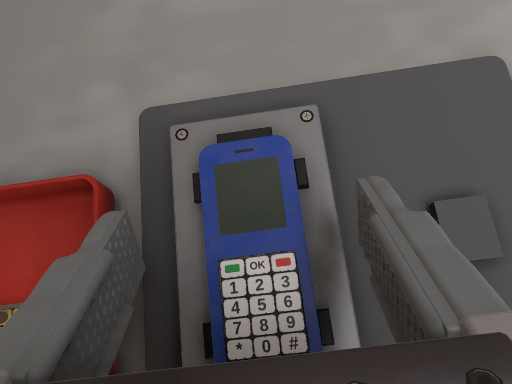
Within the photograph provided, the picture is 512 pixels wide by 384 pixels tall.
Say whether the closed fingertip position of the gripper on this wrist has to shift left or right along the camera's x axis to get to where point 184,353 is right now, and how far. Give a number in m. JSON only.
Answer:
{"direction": "left", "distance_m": 0.030}

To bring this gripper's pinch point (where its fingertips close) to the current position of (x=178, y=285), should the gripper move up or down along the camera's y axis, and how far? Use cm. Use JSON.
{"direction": "down", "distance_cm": 3.4}

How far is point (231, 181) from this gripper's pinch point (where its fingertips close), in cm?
4.4

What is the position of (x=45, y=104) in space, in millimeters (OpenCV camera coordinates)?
(-135, -56, 252)

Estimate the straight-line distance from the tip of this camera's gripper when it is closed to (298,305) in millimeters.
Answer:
47

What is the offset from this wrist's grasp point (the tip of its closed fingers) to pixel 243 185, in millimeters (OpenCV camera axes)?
(-2, -16, 38)

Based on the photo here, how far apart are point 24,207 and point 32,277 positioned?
42mm

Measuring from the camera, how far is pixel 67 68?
25.9 centimetres

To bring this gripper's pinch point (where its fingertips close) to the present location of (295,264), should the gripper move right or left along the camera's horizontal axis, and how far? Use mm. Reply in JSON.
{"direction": "right", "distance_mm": 22}

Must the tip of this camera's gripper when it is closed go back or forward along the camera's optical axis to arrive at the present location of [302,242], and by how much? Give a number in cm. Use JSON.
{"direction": "forward", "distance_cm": 2.7}

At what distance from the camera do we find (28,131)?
0.813ft

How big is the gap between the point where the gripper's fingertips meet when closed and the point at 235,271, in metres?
0.034

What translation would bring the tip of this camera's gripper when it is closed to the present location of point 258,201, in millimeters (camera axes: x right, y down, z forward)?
(5, -9, 35)

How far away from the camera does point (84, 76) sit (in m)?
0.256

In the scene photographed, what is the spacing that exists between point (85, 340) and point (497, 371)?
0.097m

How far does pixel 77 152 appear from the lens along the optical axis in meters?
0.240

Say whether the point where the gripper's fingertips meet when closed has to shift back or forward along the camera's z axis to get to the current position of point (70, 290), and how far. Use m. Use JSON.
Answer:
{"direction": "back", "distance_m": 0.046}

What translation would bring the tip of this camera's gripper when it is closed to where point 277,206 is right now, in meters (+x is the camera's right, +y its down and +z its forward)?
(0.014, -0.006, 0.033)

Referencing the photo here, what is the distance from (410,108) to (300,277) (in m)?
0.121

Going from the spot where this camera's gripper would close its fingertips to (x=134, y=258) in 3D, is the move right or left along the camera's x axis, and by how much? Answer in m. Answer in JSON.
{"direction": "left", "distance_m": 0.042}
